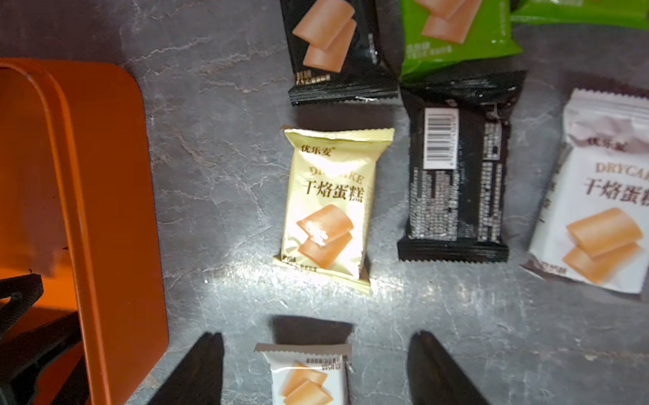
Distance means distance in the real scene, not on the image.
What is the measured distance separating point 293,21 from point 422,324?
166 mm

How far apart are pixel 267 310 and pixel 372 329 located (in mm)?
63

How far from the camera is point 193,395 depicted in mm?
88

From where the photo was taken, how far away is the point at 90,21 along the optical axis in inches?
7.34

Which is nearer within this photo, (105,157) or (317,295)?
(105,157)

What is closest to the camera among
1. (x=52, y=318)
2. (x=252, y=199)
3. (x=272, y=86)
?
(x=272, y=86)

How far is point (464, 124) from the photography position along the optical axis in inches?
6.33

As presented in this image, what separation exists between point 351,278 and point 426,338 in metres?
0.09

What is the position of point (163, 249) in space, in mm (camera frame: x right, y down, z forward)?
(-102, 26, 222)

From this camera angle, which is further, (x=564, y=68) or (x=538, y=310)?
(x=538, y=310)

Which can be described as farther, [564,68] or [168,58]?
[168,58]

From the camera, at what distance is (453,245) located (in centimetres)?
18.5

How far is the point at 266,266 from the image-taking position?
21.5 centimetres

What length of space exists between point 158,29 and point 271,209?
11.3cm

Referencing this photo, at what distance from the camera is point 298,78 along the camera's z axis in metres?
0.17

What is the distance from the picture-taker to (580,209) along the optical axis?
0.536 feet

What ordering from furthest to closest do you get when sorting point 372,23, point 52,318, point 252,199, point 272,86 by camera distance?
point 52,318 > point 252,199 > point 272,86 > point 372,23

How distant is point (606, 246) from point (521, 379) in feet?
0.28

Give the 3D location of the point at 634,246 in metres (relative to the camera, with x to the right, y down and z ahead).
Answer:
(0.135, 0.016, 0.163)

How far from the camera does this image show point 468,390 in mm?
82

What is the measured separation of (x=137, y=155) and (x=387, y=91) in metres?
0.14

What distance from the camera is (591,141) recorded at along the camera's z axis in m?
0.16

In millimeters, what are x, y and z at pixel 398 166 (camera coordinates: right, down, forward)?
(38, -19, 185)
